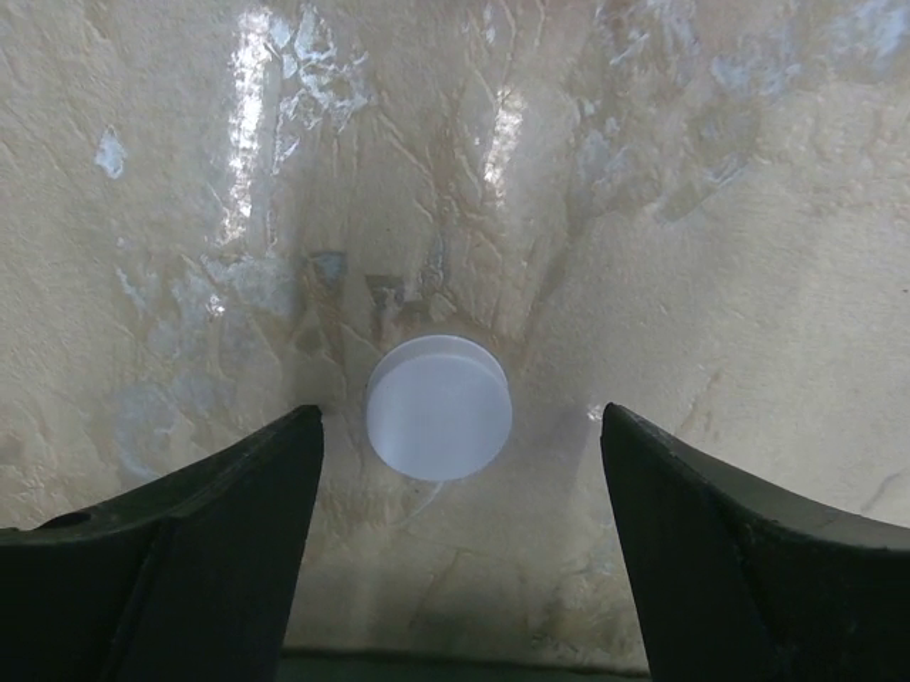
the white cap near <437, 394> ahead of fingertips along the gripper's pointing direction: 0.8 centimetres.
